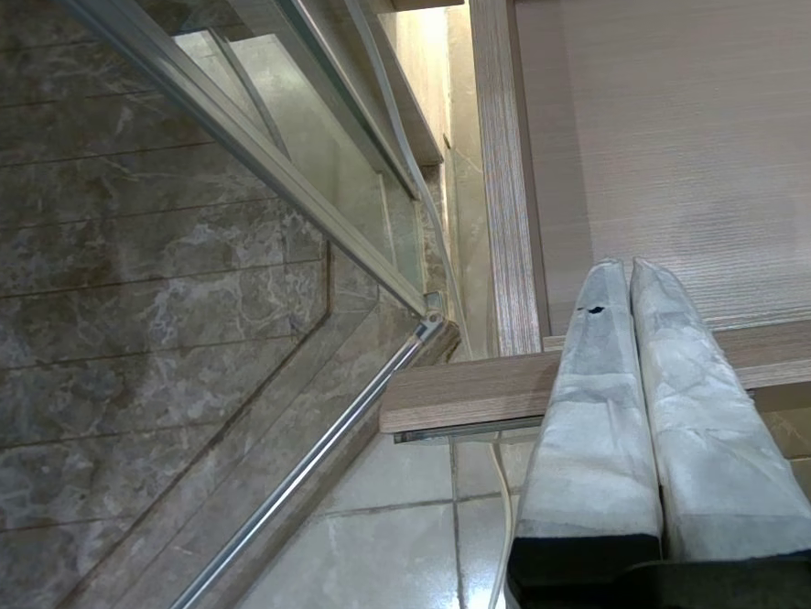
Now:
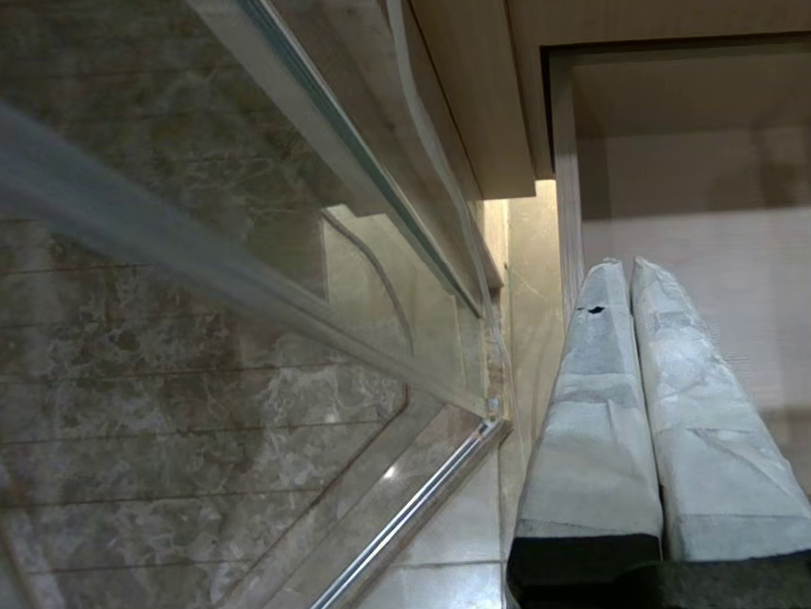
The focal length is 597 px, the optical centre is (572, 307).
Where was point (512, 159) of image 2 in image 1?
out of view
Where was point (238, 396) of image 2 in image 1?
[116, 316]
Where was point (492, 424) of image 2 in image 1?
[432, 325]
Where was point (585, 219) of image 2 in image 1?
[519, 2]
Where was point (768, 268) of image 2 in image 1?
[771, 48]
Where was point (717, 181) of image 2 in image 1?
out of view
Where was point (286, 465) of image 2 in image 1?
[176, 396]
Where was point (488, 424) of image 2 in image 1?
[428, 325]
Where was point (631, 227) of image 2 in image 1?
[581, 8]
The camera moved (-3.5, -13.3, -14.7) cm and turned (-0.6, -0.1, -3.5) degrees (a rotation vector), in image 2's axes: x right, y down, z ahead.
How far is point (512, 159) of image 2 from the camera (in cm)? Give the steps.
In image 1: out of view, so can't triangulate
Depth by eye: about 54.2 cm
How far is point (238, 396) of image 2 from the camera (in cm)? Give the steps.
In image 1: (116, 316)
Lens distortion: small
With the camera's turn undone = (116, 316) rotated by (0.6, 0.1, 3.5) degrees = (118, 282)
Shift in x = 118 - 238 = -120 px
Pixels from centre = 118 - 572 = -454 px
Depth = (focal length * move right - pixels from centre * move ahead) / shift = (597 * (-3.5) - (-454) * (-14.7)) / (-120) = (-2089.5 - 6673.8) / (-120) = -8763.3 / (-120) = 73.0 cm
